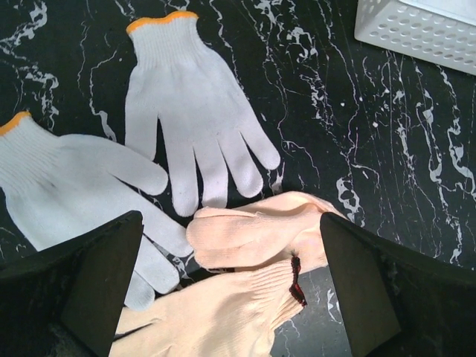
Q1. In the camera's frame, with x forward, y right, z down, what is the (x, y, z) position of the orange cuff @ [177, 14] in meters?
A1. 0.313, -0.059, -0.180

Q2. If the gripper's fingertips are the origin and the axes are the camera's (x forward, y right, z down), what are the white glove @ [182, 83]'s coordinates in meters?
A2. 0.160, -0.052, -0.122

